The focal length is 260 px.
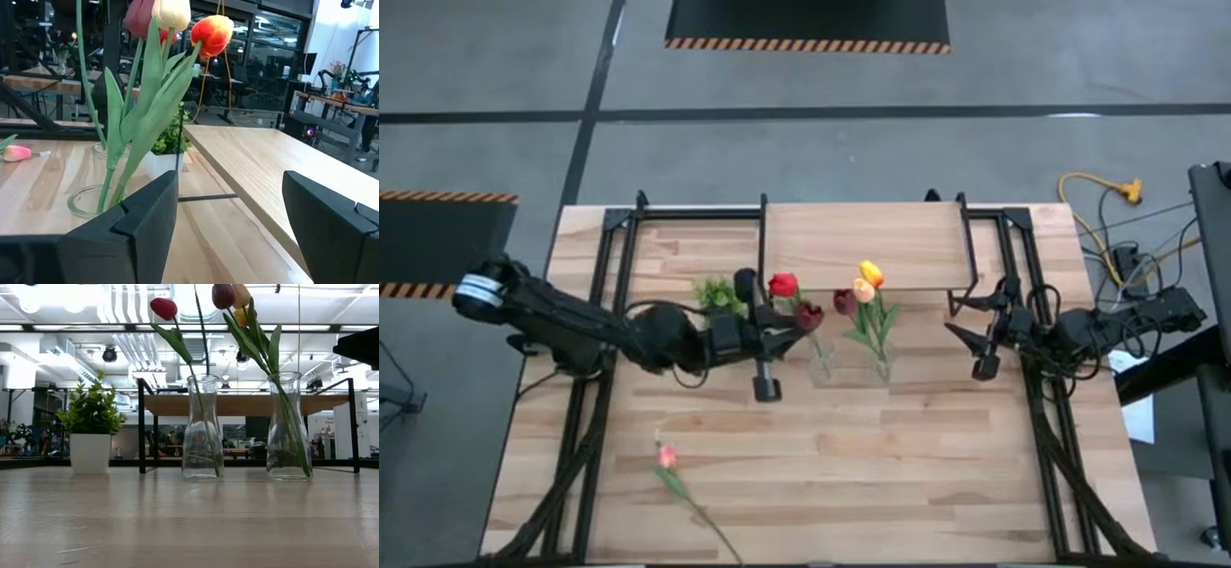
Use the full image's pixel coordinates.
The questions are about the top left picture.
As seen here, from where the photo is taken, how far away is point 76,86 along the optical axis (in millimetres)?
1530

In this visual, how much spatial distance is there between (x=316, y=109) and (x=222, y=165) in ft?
12.274

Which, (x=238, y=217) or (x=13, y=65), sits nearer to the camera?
(x=238, y=217)

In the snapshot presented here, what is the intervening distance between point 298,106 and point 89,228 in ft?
12.965

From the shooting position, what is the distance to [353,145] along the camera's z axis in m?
2.762

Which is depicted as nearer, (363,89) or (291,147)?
(291,147)

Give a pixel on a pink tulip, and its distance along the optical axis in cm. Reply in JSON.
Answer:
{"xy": [15, 152], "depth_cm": 55.3}

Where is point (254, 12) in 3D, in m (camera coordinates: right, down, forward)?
(1.208, -2.387, 4.626)

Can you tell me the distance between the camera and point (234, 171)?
0.927 ft

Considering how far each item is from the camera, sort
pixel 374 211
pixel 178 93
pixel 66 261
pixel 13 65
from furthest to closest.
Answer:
1. pixel 13 65
2. pixel 178 93
3. pixel 374 211
4. pixel 66 261

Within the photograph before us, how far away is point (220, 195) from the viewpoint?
1.699 ft

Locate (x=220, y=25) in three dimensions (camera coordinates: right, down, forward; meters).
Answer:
(0.026, -0.097, 0.212)

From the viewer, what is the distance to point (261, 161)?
319 millimetres

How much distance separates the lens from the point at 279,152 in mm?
362

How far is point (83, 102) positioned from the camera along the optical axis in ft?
5.067

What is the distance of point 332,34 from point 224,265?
532.8 centimetres

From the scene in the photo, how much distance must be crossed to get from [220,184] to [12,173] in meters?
0.404

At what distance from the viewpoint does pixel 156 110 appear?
0.199 m
